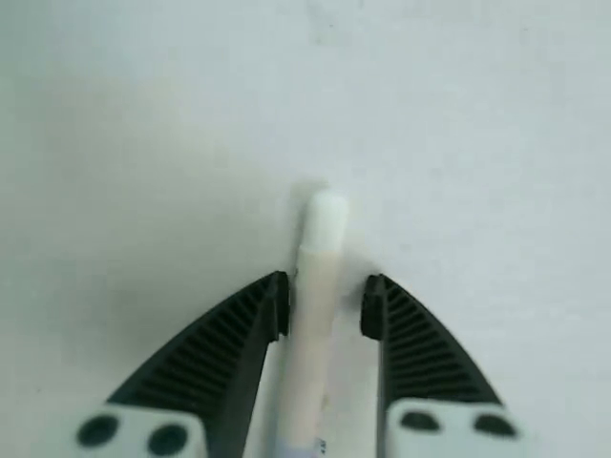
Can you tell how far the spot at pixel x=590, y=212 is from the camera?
around 0.135 m

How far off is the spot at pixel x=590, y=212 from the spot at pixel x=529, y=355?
around 0.052 m

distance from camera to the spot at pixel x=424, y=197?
around 0.132 m

